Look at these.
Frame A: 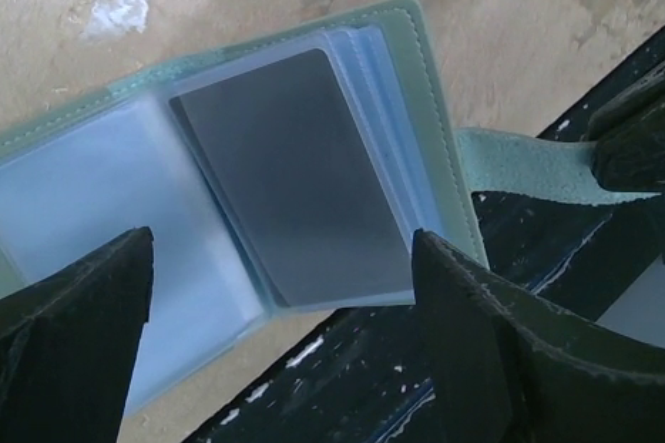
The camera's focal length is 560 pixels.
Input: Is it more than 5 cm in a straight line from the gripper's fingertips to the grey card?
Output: no
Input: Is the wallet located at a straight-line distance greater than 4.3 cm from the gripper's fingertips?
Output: no
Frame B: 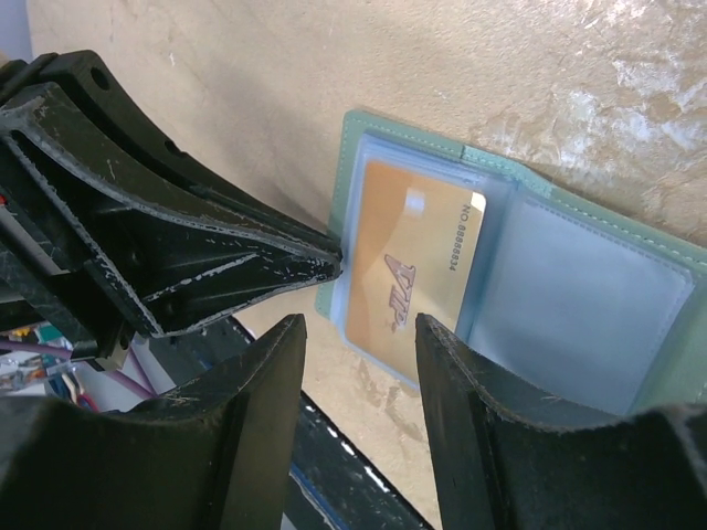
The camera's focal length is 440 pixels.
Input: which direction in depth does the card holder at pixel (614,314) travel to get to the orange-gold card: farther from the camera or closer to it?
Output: farther
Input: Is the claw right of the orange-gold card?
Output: no
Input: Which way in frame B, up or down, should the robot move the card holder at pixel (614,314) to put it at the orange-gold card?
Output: up
